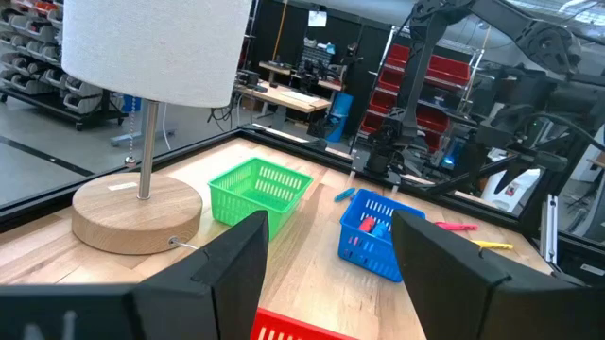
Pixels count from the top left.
more distant: pixel (43,22) or pixel (328,59) - Pixel (328,59).
more distant: pixel (382,224) or pixel (331,191) - Pixel (331,191).
more distant: pixel (23,153) or pixel (210,153) - Pixel (23,153).
range to pixel (121,110) - 3.22 m.
